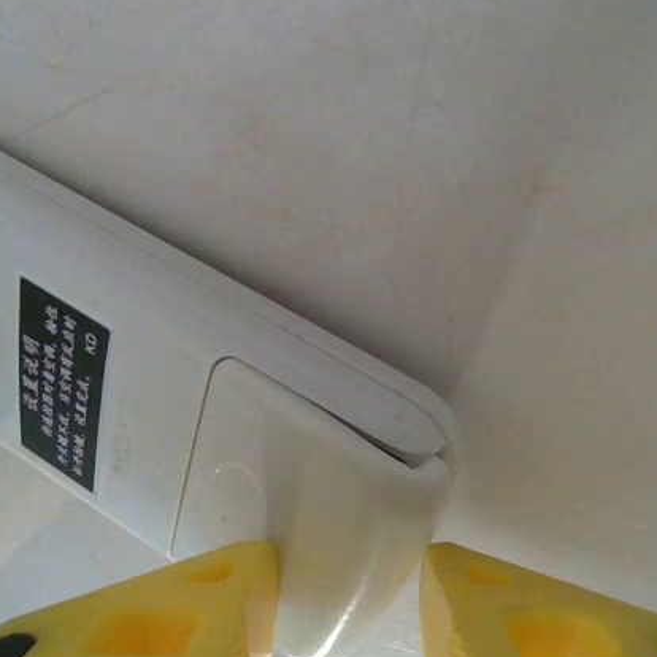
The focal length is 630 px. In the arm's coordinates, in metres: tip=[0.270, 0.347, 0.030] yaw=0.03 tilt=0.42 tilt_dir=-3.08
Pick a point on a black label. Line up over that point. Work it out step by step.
Black label: at (62, 346)
Going straight down, the gripper lands at: (348, 570)
Error right in the image ≈ -0.045 m
Error up in the image ≈ 0.031 m
Image right, in the arm's axes = (cos(yaw), sin(yaw)) = (cos(0.03), sin(0.03)) = (1.000, 0.030)
Image up, in the arm's axes = (-sin(yaw), cos(yaw)) = (-0.030, 1.000)
Move = error right × image right + error up × image up = -0.045 × (1.000, 0.030) + 0.031 × (-0.030, 1.000) = (-0.046, 0.030) m
New position = tip + move = (0.270, 0.347) + (-0.046, 0.030) = (0.224, 0.377) m
Distance to move = √((-0.046)² + 0.030²) = 0.055 m
Lined up to begin with (within 0.02 m)? 0.055 ≥ 0.02, so no
